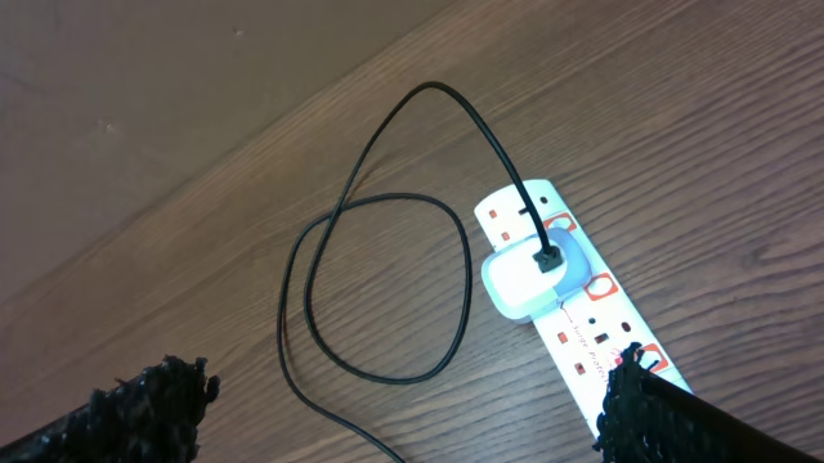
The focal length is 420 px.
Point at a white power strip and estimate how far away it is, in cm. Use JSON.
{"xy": [587, 320], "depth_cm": 28.6}
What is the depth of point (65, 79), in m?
0.417
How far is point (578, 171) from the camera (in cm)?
35.2
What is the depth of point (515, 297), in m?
0.283
